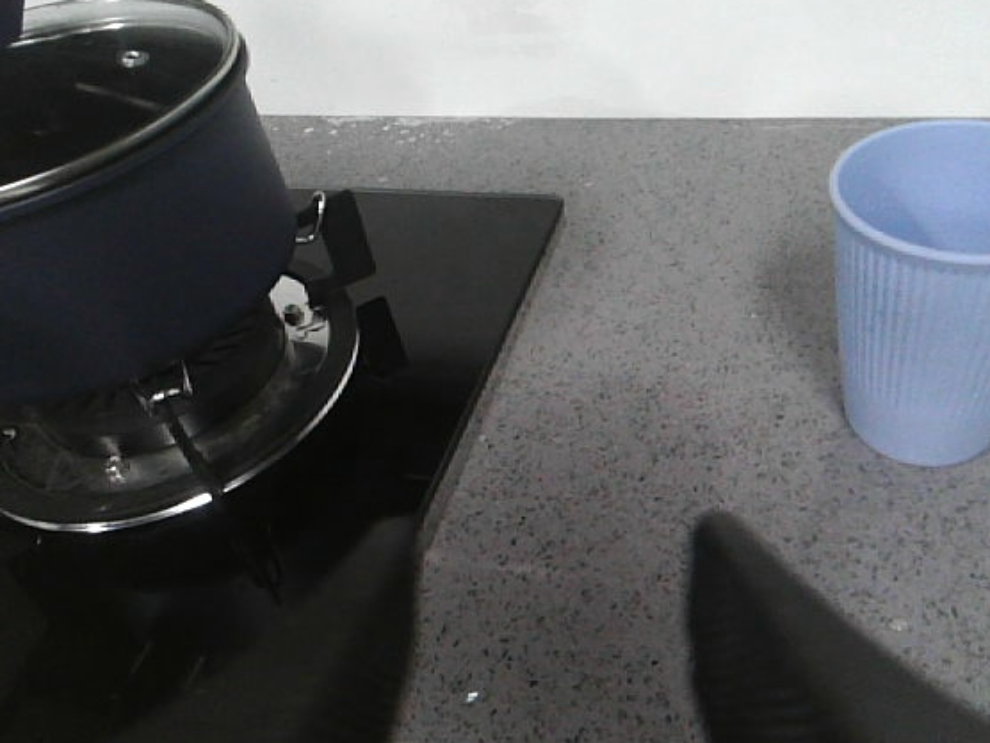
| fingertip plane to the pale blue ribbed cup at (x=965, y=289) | 149 mm |
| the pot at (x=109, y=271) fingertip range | 234 mm |
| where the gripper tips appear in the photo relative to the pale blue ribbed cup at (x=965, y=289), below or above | below |
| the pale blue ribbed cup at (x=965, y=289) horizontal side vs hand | right |
